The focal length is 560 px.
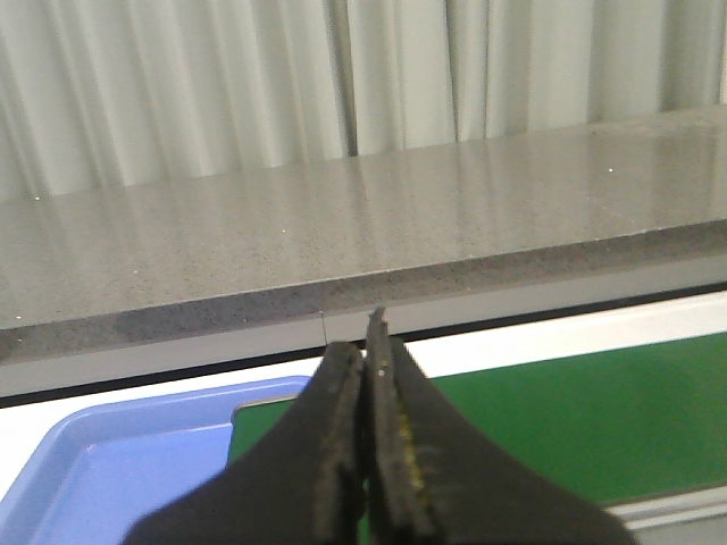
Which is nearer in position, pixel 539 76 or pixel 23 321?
pixel 23 321

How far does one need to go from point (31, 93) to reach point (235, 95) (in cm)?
40.3

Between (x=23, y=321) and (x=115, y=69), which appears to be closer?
(x=23, y=321)

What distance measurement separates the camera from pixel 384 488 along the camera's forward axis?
0.242 ft

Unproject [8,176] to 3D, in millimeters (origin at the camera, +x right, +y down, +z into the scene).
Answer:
(-762, -151, 1202)

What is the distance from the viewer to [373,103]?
4.077 ft

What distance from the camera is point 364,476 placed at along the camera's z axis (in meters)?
0.093

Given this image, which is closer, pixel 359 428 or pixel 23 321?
pixel 359 428

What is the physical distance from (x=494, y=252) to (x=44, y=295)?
0.540 meters

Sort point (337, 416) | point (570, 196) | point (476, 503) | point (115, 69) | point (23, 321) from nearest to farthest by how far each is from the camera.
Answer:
point (476, 503)
point (337, 416)
point (23, 321)
point (570, 196)
point (115, 69)

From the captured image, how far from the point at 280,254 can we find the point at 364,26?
26.07 inches

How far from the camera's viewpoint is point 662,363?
460 mm

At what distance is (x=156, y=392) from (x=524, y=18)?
3.506ft

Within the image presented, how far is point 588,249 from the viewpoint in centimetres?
64.1

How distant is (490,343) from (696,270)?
263mm

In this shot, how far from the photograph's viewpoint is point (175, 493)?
18.87 inches

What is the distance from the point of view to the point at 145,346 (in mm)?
633

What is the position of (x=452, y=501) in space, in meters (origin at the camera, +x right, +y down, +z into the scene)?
(0.010, 0.028, 0.062)

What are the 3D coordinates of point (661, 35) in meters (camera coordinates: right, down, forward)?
(0.655, -0.467, 1.239)

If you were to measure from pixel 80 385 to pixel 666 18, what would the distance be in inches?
52.22

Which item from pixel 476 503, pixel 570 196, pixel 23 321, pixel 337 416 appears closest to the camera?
pixel 476 503

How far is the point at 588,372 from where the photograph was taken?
1.501 ft

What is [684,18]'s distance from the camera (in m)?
1.255
